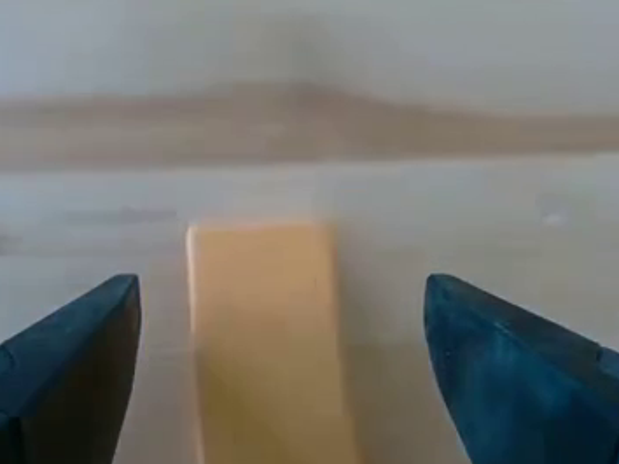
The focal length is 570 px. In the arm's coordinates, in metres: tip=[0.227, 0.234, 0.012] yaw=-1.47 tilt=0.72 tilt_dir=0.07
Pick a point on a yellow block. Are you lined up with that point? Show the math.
Yellow block: at (280, 463)
Going straight down, the gripper lands at: (281, 315)
Gap right in the picture: about -0.001 m
Gap up in the picture: about -0.029 m
Picture right, in the arm's axes = (cos(yaw), sin(yaw)) = (cos(-1.47), sin(-1.47)) = (0.101, -0.995)
Picture up, in the arm's axes = (-sin(yaw), cos(yaw)) = (0.995, 0.101)
Move = gap right * picture right + gap up * picture up = -0.001 * (0.101, -0.995) + (-0.029) * (0.995, 0.101) = (-0.029, -0.002) m
Target = tip + move = (0.227, 0.234) + (-0.029, -0.002) = (0.198, 0.232) m
Distance to move = sqrt((-0.029)^2 + (-0.002)^2) = 0.029 m
Lined up (within 0.02 m)? 0.029 >= 0.02, so no
